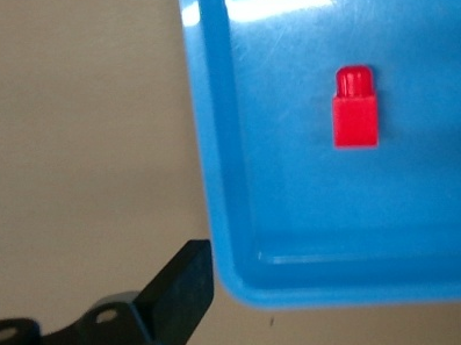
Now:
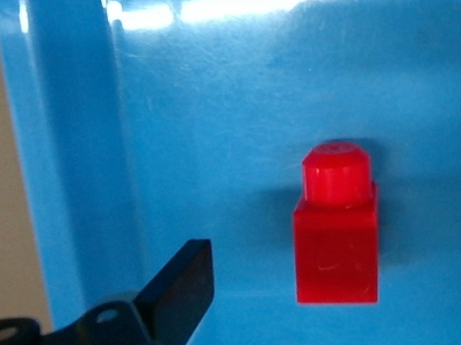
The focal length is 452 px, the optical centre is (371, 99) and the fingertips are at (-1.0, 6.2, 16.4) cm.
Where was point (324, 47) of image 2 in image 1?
[346, 13]
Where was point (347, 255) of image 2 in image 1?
[361, 120]
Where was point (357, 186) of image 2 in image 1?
[365, 84]
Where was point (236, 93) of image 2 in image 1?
[297, 40]
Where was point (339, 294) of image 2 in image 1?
[357, 141]
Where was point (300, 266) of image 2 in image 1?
[336, 126]
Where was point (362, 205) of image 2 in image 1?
[368, 94]
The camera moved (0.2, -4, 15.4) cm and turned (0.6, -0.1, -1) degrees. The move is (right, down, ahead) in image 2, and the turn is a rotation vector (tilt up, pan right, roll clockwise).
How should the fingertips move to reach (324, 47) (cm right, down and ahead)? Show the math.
Match in image 1: (346, 13)
Lens distortion: small
Corrected for the turn = (346, 13) rotated by (-0.6, 0.1, 1) degrees = (348, 17)
Parallax in y = 17 - 47 = -30 px
Pixels from centre = 17 - 99 = -82 px
Depth = (focal length * move down - pixels from centre * move ahead) / parallax = (452 * (-4) - (-82) * 15.4) / (-30) = (-1808 - (-1262.8)) / (-30) = -545.2 / (-30) = 18.2 cm
Right of the camera = (x - centre x) * depth / focal length = (324 - 371) * 18.2 / 452 = -1.9 cm
Down from the camera = (y - centre y) * depth / focal length = (47 - 99) * 18.2 / 452 = -2.1 cm
From the fingertips = (right, down, depth) - fingertips = (-1.9, -2.1, 18.2) - (-1.0, 6.2, 16.4) = (-0.9, -8.3, 1.8) cm
Between the fingers? no
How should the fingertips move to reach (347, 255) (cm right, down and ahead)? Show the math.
Match in image 1: (361, 120)
Lens distortion: small
Corrected for the turn = (361, 120) rotated by (-0.6, 0.1, 1) degrees = (361, 125)
Parallax in y = 125 - 255 = -130 px
Pixels from centre = 125 - 99 = 26 px
Depth = (focal length * move down - pixels from centre * move ahead) / parallax = (452 * (-4) - 26 * 15.4) / (-130) = (-1808 - 400.4) / (-130) = -2208.4 / (-130) = 17.0 cm
Right of the camera = (x - centre x) * depth / focal length = (347 - 371) * 17.0 / 452 = -0.9 cm
Down from the camera = (y - centre y) * depth / focal length = (255 - 99) * 17.0 / 452 = 5.9 cm
From the fingertips = (right, down, depth) - fingertips = (-0.9, 5.9, 17.0) - (-1.0, 6.2, 16.4) = (0.1, -0.3, 0.6) cm
Between the fingers? maybe
